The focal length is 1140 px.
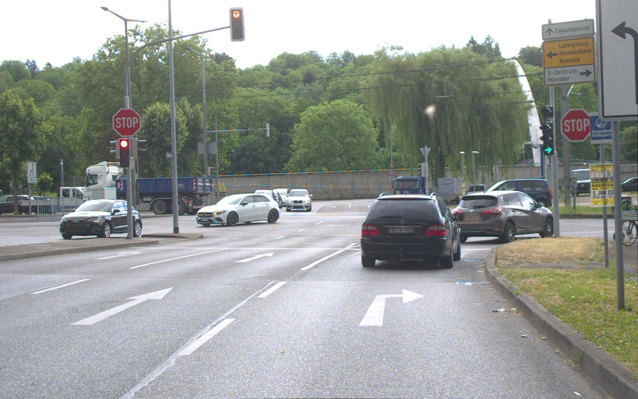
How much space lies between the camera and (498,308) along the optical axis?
566 inches

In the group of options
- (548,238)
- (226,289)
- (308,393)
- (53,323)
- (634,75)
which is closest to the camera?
(308,393)

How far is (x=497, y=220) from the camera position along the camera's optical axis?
32.7m

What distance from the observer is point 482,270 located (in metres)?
21.9

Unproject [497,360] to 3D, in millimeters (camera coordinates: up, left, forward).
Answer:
(-1422, -1568, 9881)

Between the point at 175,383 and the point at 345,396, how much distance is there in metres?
1.40

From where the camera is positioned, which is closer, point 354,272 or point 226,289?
point 226,289

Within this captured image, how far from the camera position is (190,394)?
8.42 m

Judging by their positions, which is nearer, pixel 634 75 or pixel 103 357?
pixel 103 357

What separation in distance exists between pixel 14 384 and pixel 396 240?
44.1 feet

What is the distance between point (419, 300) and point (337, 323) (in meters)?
2.92

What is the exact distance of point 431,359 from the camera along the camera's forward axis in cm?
1002

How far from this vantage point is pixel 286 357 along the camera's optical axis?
395 inches

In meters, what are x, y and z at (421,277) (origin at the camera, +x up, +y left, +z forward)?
(-1.43, -1.84, 20.08)

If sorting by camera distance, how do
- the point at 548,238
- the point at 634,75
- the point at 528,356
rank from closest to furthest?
the point at 528,356 < the point at 634,75 < the point at 548,238

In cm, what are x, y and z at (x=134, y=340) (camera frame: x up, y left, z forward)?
(-143, 181, 1129)

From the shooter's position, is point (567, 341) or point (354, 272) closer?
point (567, 341)

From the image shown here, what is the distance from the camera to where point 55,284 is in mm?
17813

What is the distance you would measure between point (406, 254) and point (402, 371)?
12225 millimetres

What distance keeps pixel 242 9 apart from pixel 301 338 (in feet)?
80.0

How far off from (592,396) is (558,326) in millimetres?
3248

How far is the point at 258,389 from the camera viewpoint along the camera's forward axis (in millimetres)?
8495

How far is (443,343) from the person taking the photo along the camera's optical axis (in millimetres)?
11180
